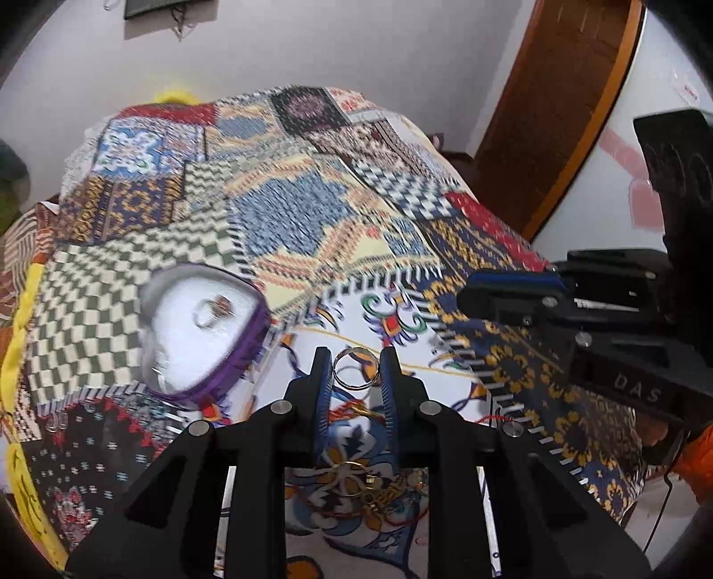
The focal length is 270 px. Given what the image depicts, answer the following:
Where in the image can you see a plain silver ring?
[355,369]

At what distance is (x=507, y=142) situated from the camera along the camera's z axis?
154.9 cm

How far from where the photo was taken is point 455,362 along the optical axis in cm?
16.2

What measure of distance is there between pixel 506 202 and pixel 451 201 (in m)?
1.732

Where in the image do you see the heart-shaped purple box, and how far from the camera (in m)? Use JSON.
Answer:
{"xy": [202, 329], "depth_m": 0.159}

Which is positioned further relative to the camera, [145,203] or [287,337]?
[145,203]

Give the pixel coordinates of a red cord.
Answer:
[335, 514]

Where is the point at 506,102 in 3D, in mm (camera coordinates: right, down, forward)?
(1067, -1321, 1417)

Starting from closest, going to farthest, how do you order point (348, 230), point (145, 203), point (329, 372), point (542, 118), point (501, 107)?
point (329, 372) < point (348, 230) < point (145, 203) < point (542, 118) < point (501, 107)

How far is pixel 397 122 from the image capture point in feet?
1.827

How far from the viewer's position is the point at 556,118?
3.710 feet

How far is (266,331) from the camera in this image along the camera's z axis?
181 mm

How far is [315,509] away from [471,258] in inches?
9.99

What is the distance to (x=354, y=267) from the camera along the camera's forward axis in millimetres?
202

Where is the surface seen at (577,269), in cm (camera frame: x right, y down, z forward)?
(11.6, -0.9, 11.1)

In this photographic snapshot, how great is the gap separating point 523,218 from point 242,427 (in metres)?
1.970

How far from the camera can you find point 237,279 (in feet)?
0.559

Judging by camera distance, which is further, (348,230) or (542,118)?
(542,118)

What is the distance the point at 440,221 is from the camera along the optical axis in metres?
0.303

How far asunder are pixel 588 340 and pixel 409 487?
10.5 cm
